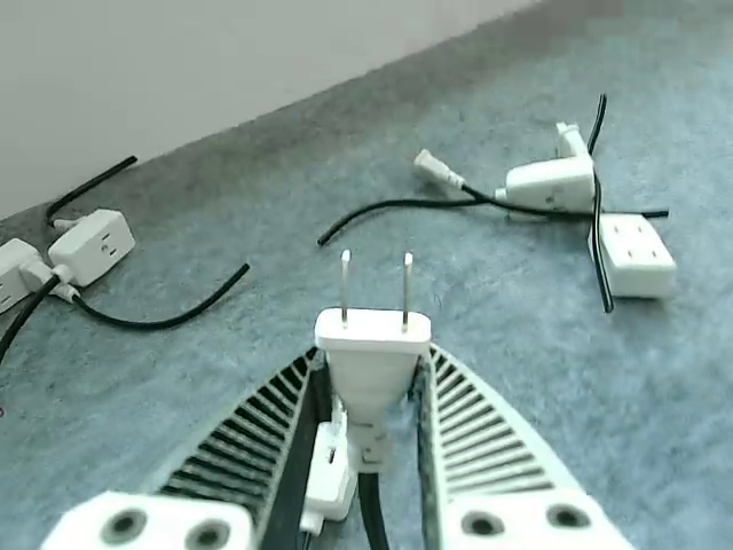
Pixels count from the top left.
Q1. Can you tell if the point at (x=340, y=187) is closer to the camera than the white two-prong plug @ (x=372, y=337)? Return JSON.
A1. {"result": false}

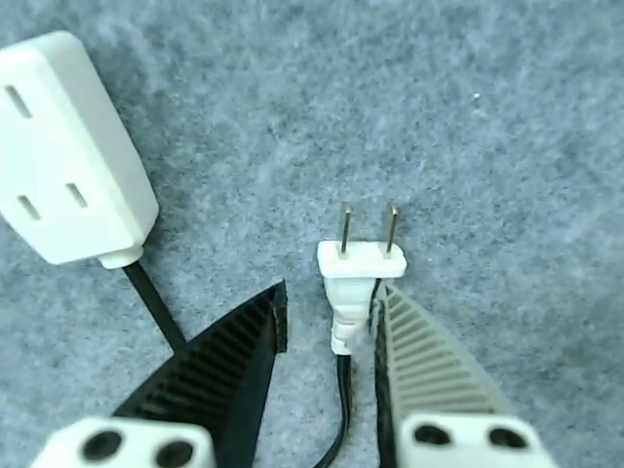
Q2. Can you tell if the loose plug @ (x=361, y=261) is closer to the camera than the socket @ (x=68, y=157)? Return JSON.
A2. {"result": false}

